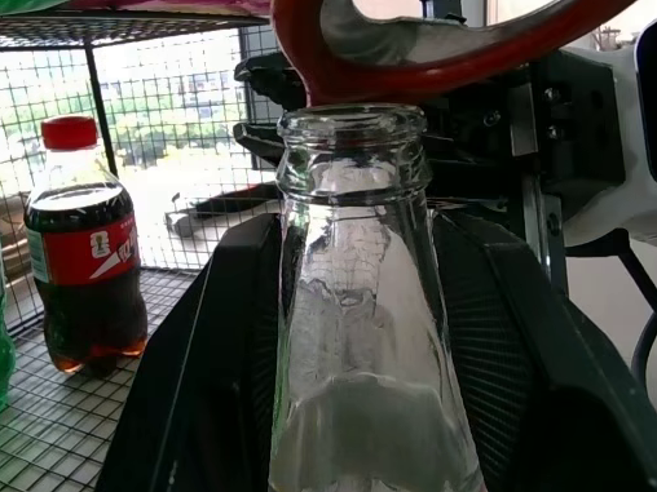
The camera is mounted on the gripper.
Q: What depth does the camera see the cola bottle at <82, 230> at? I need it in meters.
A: ~0.289 meters
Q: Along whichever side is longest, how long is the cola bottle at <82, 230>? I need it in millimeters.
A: ~160 millimeters
